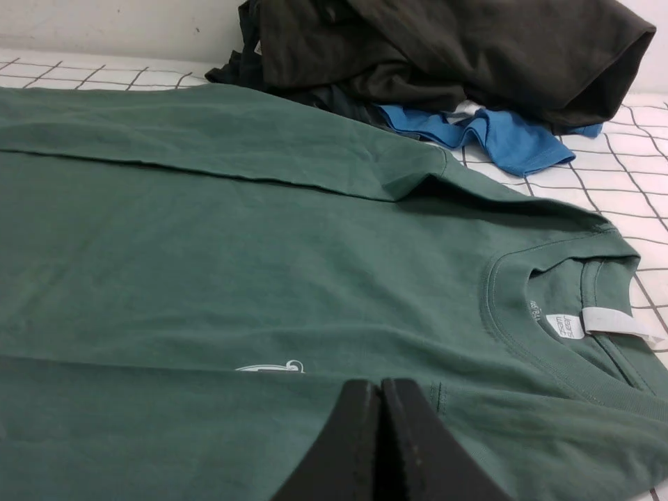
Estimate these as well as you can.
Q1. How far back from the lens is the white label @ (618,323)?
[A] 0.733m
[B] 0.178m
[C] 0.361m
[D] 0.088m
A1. C

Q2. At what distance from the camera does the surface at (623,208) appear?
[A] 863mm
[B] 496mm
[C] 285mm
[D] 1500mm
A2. B

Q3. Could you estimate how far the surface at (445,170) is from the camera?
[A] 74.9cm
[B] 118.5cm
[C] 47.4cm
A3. C

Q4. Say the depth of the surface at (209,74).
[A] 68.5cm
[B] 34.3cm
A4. A

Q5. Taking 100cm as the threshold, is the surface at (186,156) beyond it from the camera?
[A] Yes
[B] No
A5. B

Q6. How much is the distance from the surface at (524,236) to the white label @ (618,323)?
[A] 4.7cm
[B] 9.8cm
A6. B

